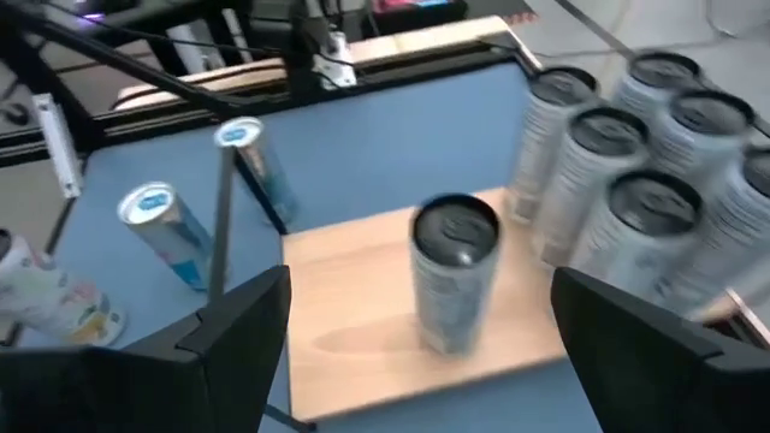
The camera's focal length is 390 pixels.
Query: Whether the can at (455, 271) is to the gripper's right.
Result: yes
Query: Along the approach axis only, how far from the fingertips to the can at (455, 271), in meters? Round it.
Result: Close to 0.10m.
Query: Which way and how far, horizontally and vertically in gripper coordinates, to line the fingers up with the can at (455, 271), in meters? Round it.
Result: Move 0.03m right and 0.05m down.
